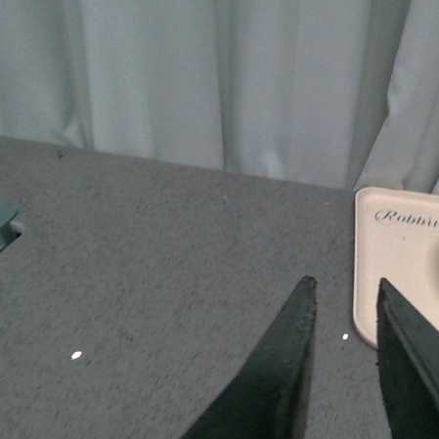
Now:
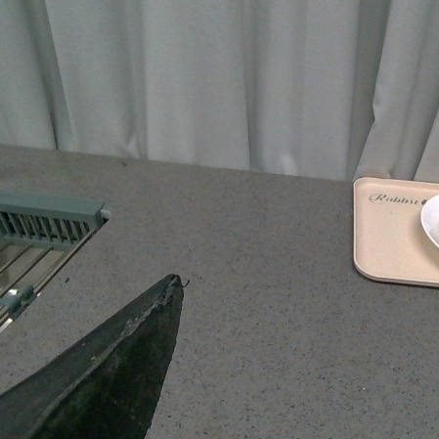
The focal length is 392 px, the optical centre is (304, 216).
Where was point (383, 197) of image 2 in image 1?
[393, 216]
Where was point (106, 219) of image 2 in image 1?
[18, 234]
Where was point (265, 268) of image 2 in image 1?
[227, 324]
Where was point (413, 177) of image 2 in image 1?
[431, 189]
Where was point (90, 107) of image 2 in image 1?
[12, 78]
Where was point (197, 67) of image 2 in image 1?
[153, 31]
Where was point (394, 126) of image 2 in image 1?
[414, 124]
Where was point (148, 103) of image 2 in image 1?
[89, 76]
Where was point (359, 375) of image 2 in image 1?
out of view
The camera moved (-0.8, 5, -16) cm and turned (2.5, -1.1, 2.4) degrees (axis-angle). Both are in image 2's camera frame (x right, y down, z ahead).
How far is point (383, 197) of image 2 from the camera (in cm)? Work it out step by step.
Same point in image 1: (393, 216)
Lens distortion: small
Without the rotation = (393, 216) rotated by (-2.5, 1.1, -2.4) degrees = (401, 229)
Shift in y = 229 - 197 = 32 px
Pixels from centre = 229 - 216 = 13 px
Depth = (focal length · move down - pixels from centre · move ahead) / shift = (392 · 5 - 13 · (-16)) / 32 = (1960 - (-208)) / 32 = 2168 / 32 = 67.8 cm
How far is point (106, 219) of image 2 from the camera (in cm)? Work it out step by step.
Same point in image 1: (18, 234)
Lens distortion: small
Without the rotation = (18, 234) rotated by (-2.5, 1.1, -2.4) degrees = (30, 263)
Shift in x = 30 - 106 = -76 px
Pixels from centre = 30 - 304 = -274 px
Depth = (focal length · move right - pixels from centre · move ahead) / shift = (392 · (-0.8) - (-274) · (-16)) / (-76) = (-313.6 - 4384) / (-76) = -4697.6 / (-76) = 61.8 cm
